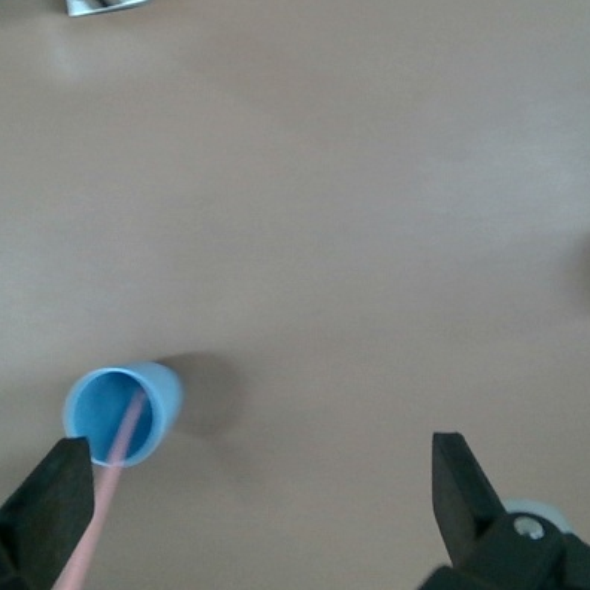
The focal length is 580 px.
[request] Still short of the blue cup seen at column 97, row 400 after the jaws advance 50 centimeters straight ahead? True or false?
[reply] false
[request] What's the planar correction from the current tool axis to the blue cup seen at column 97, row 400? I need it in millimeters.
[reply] 164 millimeters to the left and 123 millimeters down
